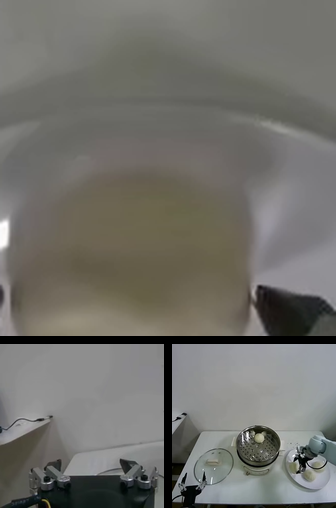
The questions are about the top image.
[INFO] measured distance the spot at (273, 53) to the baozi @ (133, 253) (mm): 101
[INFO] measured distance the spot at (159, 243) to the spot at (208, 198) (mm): 25
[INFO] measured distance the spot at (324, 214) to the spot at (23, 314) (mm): 111
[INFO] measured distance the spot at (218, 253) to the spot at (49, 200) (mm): 60
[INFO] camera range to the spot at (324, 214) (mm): 247
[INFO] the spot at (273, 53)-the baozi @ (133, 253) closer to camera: baozi @ (133, 253)
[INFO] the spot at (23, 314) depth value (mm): 226
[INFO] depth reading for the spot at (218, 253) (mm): 227
